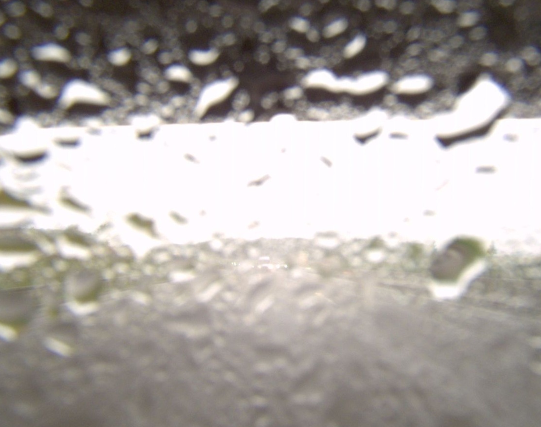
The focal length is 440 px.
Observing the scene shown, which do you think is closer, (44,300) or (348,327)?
(348,327)

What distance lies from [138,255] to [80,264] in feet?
68.7

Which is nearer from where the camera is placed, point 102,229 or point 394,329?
point 394,329

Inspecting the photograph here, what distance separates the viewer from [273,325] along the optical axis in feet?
35.2

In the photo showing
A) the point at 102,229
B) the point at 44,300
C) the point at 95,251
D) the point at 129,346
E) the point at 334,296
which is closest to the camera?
the point at 129,346

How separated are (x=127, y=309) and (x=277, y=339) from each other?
30.7 ft

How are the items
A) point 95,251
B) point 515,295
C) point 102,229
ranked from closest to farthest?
point 515,295 < point 95,251 < point 102,229

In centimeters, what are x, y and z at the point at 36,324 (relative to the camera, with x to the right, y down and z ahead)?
(-705, 338, 1301)

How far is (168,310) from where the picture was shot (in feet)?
51.1

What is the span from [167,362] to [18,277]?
22078 millimetres

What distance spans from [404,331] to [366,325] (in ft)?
3.99

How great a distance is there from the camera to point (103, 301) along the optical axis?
20510 millimetres

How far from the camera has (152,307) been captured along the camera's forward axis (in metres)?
17.2

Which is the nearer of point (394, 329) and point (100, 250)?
point (394, 329)

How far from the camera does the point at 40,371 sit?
22.7 ft

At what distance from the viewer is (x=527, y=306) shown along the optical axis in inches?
482

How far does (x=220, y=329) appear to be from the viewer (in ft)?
35.8

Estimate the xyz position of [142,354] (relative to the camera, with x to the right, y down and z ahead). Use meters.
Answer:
(-2.41, 2.67, 8.07)

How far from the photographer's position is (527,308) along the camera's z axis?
12.2 metres

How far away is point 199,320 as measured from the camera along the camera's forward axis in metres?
12.6

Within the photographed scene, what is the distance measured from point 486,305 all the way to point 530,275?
5.17 feet

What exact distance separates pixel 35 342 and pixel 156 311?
597 cm

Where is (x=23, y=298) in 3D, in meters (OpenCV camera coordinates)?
(-11.59, 4.03, 20.43)
